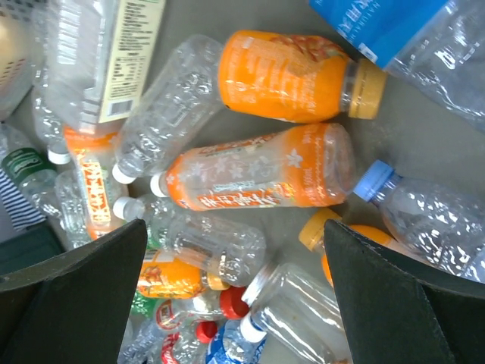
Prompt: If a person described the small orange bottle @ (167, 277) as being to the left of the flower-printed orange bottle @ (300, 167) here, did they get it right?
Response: yes

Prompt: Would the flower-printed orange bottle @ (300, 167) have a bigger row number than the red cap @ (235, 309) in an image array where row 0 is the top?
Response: no

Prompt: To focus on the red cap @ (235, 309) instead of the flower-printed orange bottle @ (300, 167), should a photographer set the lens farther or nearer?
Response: farther

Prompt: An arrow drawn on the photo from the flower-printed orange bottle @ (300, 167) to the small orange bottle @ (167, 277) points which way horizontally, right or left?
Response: left

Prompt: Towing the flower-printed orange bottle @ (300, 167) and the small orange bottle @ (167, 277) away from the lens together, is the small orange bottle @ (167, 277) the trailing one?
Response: no

